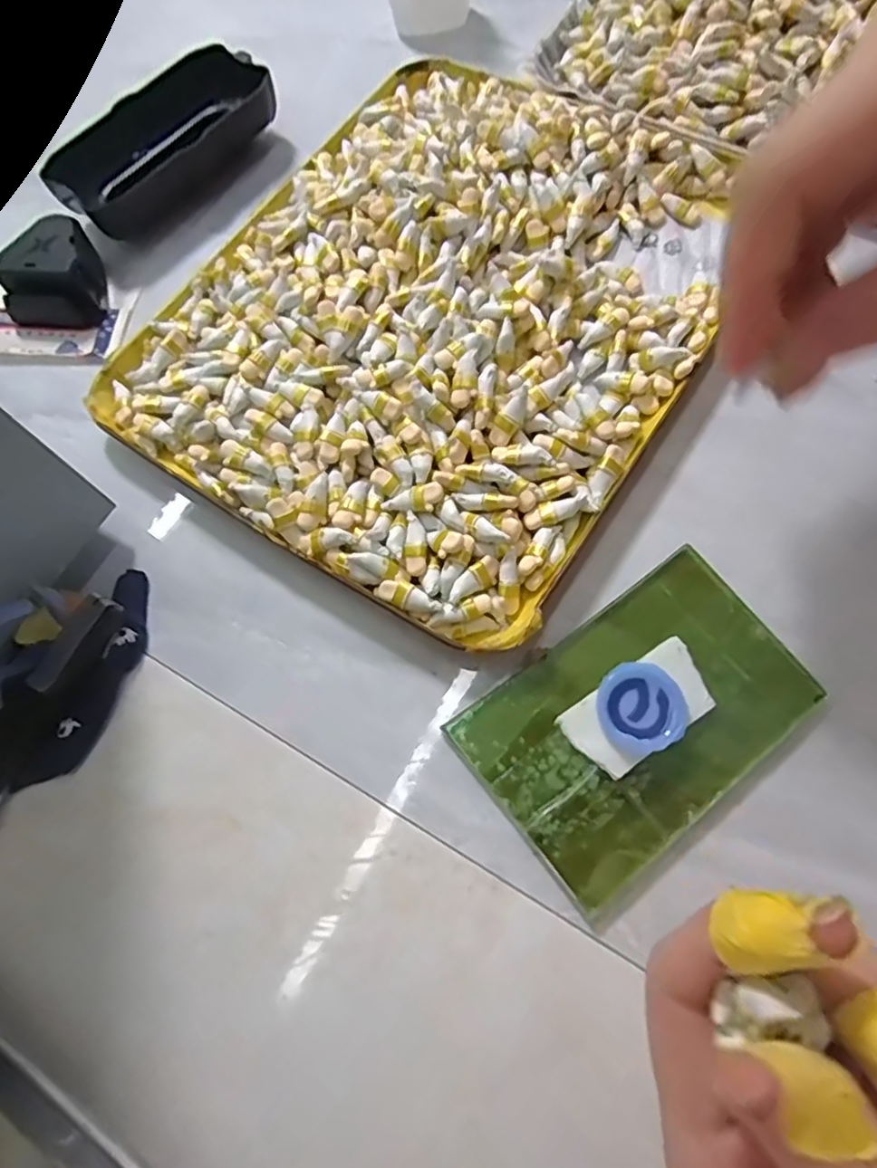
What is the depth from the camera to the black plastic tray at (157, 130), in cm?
29.4
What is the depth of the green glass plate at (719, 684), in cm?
19.3
